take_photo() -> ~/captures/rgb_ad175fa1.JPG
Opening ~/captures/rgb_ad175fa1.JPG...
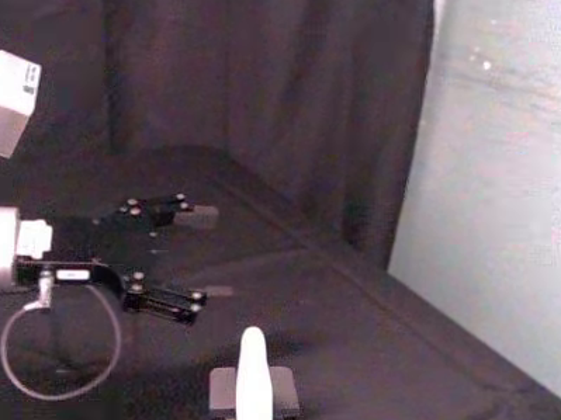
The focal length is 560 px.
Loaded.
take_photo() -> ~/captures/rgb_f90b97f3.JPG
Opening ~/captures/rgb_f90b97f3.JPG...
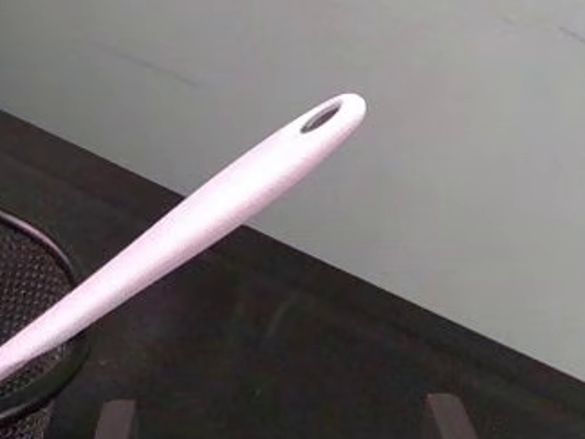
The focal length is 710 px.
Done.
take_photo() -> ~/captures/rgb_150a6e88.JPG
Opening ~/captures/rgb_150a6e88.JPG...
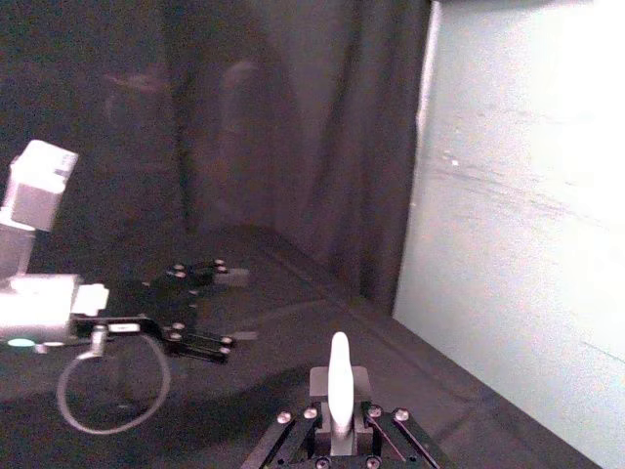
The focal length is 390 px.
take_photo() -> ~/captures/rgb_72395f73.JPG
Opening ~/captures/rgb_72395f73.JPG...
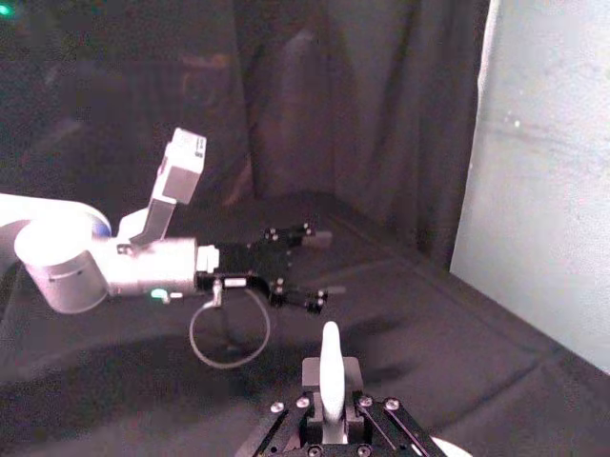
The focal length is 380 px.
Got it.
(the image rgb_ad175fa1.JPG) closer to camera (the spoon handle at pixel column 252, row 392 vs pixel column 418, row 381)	spoon handle at pixel column 252, row 392
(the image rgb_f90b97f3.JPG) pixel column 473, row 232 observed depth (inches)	29.5
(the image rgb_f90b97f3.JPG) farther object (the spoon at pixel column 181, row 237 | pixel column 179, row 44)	pixel column 179, row 44
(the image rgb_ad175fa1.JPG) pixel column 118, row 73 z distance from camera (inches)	31.2
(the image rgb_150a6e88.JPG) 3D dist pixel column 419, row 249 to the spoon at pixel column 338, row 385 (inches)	31.3
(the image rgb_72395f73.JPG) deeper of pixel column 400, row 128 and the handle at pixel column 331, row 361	pixel column 400, row 128
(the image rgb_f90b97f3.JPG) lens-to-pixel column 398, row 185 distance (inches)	29.3
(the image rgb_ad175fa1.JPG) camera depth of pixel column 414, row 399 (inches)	18.5
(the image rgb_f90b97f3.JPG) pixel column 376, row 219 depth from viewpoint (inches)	30.2
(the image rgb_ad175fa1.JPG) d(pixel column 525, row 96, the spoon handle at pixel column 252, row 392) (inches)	30.1
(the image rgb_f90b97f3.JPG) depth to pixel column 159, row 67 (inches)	29.4
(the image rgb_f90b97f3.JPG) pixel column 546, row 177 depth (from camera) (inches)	27.8
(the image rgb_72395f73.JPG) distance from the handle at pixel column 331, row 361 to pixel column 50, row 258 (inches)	11.7
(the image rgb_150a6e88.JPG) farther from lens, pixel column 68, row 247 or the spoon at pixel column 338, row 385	pixel column 68, row 247
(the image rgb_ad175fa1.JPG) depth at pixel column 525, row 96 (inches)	31.2
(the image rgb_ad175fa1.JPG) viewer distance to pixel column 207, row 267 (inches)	23.7
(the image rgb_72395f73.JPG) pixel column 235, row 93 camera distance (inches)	29.4
